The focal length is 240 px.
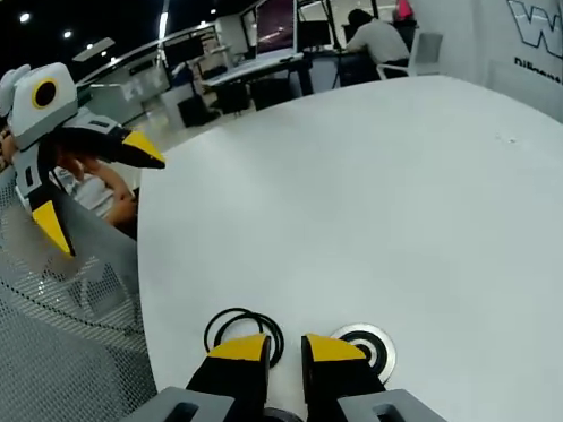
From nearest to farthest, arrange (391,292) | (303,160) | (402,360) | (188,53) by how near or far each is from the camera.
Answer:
1. (402,360)
2. (391,292)
3. (303,160)
4. (188,53)

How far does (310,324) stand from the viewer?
5.76 inches

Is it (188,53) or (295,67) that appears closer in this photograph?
(295,67)

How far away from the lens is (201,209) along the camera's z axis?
269mm

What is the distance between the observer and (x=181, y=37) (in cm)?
354.4

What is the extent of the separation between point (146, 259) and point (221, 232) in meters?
0.090

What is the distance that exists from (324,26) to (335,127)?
2.411m

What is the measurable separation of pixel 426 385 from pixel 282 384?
0.089m

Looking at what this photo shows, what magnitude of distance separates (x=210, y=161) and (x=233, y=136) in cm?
9.4

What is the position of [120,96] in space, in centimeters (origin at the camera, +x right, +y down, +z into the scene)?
(-312.7, -222.4, 348.8)

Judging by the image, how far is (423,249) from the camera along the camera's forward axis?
169mm

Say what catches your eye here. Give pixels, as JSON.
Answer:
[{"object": "rings", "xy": [244, 330]}]

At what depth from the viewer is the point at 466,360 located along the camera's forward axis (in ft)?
0.313

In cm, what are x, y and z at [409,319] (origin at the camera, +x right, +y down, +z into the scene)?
(8.5, 7.2, 13.1)

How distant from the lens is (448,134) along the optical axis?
30.6 cm

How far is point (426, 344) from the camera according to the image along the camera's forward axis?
0.376 feet

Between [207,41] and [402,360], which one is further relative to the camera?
[207,41]

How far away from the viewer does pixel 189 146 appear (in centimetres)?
45.7
